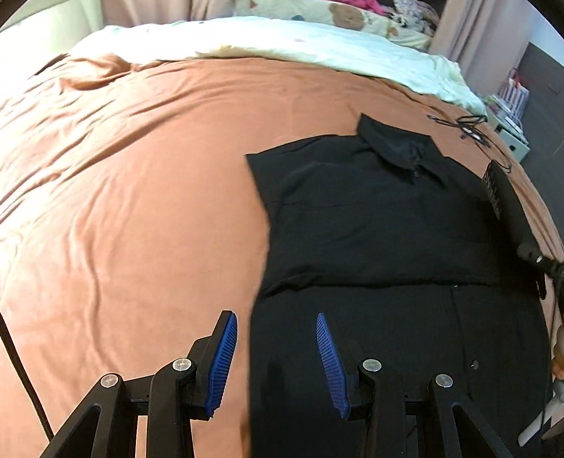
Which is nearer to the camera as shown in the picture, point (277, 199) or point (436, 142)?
point (277, 199)

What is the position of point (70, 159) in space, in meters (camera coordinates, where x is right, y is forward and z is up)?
(-0.359, 0.302, 0.131)

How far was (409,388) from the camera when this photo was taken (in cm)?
6.3

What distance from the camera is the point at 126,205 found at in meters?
0.269

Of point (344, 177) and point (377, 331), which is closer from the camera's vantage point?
point (377, 331)

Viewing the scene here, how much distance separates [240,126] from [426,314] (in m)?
0.371

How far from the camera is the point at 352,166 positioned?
0.333 metres

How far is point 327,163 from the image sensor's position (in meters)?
0.332

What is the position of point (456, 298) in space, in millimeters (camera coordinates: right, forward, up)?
(216, 244, -80)

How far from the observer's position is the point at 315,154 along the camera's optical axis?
34.5cm

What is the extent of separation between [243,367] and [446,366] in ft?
0.699

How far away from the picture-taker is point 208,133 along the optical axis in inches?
14.18

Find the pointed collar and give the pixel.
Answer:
(394, 145)

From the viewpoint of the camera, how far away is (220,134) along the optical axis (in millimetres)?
361

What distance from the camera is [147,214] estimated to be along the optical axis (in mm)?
264

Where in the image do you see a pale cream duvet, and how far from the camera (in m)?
[313, 48], 0.599 m

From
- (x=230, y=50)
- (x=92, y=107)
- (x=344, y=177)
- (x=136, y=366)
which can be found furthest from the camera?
(x=230, y=50)

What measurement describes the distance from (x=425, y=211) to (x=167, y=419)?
35.7 cm

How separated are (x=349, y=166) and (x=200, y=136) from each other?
228 mm
